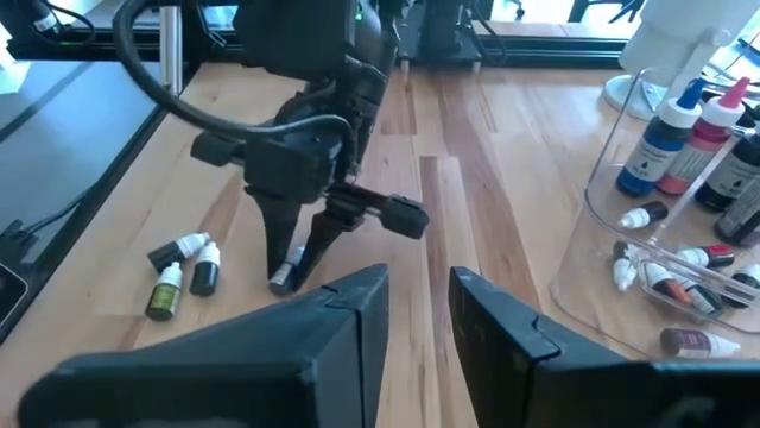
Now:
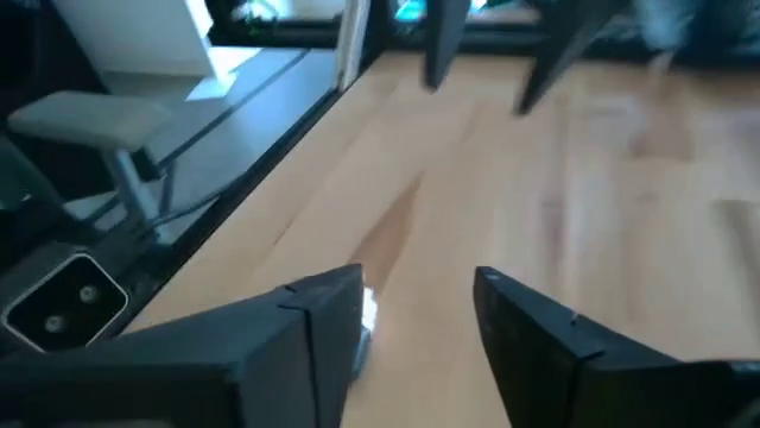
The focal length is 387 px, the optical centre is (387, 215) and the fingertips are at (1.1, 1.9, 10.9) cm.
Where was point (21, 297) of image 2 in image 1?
out of view
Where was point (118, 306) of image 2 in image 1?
[20, 291]
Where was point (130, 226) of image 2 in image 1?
[13, 233]
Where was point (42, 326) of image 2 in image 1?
out of view
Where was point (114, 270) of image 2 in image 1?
[11, 266]
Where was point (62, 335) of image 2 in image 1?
out of view
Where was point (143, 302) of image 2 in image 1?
[37, 289]
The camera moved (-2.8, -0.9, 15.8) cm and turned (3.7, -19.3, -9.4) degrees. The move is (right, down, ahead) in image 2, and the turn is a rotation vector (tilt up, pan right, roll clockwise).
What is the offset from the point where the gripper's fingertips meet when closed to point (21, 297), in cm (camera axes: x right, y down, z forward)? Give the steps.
Match in image 1: out of view, so can't triangulate
Depth ≈ 17.5 cm
Right of the camera ≈ -16.7 cm
Down from the camera ≈ 3.8 cm
From the fingertips = (right, down, depth) − fingertips = (-16.7, 3.8, 17.5) − (1.1, 1.9, 10.9) = (-17.8, 1.9, 6.6) cm
Between the fingers? no
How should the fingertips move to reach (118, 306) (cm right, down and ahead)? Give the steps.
Match in image 1: (20, 291)
Lens distortion: small
With the camera's turn undone = (20, 291) rotated by (-3.7, 19.3, 9.4) degrees = (204, 259)
Shift in x = 204 − 118 = 86 px
Pixels from centre = 204 − 387 = -183 px
Depth = (focal length × move right − pixels from centre × move ahead) ÷ shift = (387 × (-2.8) − (-183) × 15.8) ÷ 86 = (-1083.6 − (-2891.4)) ÷ 86 = 1807.8 ÷ 86 = 21.0 cm
Right of the camera ≈ -14.8 cm
Down from the camera ≈ 5.0 cm
From the fingertips = (right, down, depth) − fingertips = (-14.8, 5.0, 21.0) − (1.1, 1.9, 10.9) = (-15.9, 3.1, 10.1) cm
Between the fingers? no
